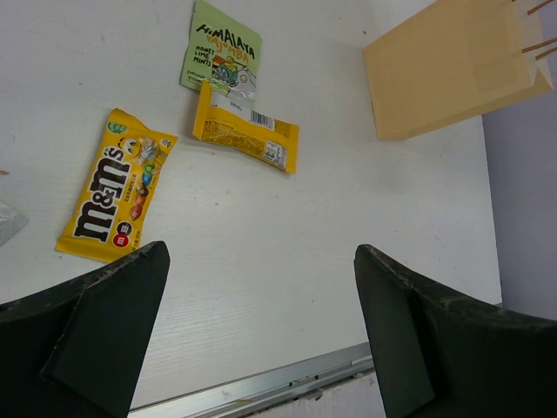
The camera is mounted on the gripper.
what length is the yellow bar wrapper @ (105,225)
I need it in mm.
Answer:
127 millimeters
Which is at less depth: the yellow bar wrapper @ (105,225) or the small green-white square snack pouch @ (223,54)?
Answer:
the yellow bar wrapper
